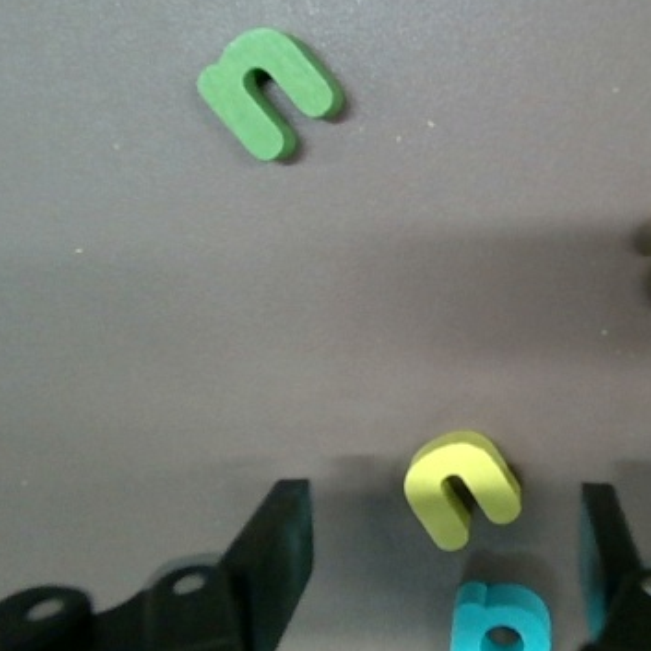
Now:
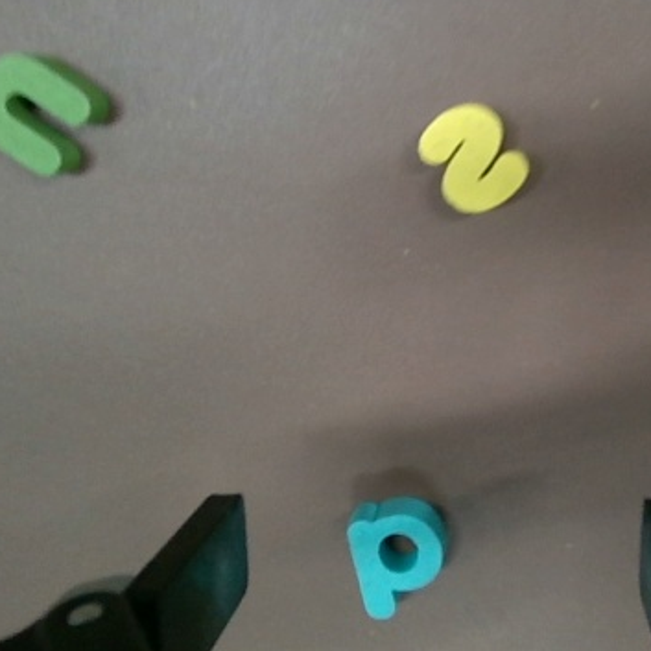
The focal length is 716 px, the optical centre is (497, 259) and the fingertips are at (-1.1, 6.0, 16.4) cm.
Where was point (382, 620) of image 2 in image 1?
out of view
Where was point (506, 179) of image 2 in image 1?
out of view
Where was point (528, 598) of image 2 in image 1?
out of view
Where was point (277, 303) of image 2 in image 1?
[451, 348]
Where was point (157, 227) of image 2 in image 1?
[351, 240]
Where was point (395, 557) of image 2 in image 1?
[493, 647]
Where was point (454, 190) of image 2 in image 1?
out of view
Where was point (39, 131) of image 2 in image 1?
[268, 113]
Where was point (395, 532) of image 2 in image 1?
[505, 623]
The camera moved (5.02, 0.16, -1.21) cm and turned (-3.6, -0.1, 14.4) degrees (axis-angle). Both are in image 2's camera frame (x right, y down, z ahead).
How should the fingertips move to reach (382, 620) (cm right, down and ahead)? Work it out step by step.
Same point in image 1: out of view, so can't triangulate
Depth by eye ≈ 20.5 cm
Right of the camera = (x − centre x) × depth / focal length = (382 − 497) × 20.5 / 716 = -3.3 cm
Down from the camera = (y − centre y) × depth / focal length = (620 − 259) × 20.5 / 716 = 10.3 cm
From the fingertips = (right, down, depth) − fingertips = (-3.3, 10.3, 20.5) − (-1.1, 6.0, 16.4) = (-2.2, 4.3, 4.1) cm
Between the fingers? no
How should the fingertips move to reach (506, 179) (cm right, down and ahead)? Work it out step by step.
Same point in image 1: out of view, so can't triangulate
Depth by eye ≈ 16.7 cm
Right of the camera = (x − centre x) × depth / focal length = (506 − 497) × 16.7 / 716 = 0.2 cm
Down from the camera = (y − centre y) × depth / focal length = (179 − 259) × 16.7 / 716 = -1.9 cm
From the fingertips = (right, down, depth) − fingertips = (0.2, -1.9, 16.7) − (-1.1, 6.0, 16.4) = (1.3, -7.9, 0.3) cm
Between the fingers? no
